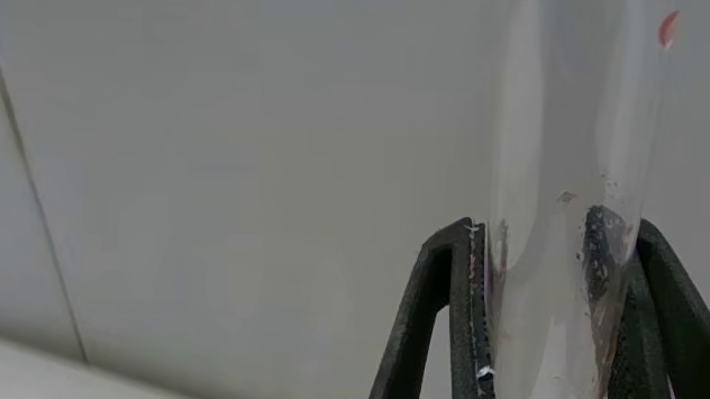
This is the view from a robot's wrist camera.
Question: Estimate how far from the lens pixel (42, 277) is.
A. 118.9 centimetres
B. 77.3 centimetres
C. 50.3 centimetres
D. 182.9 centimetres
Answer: C

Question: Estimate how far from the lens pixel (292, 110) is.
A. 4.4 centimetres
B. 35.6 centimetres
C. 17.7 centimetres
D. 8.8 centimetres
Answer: B

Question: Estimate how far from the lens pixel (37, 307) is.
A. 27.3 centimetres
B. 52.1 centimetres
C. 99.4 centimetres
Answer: B

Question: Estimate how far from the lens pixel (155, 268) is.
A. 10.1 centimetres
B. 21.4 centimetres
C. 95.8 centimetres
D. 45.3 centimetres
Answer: D

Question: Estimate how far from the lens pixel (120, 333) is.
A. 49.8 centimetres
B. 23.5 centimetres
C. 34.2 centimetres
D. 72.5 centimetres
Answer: A

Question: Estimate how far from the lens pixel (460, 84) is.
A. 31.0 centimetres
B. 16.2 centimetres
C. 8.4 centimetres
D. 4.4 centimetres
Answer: A

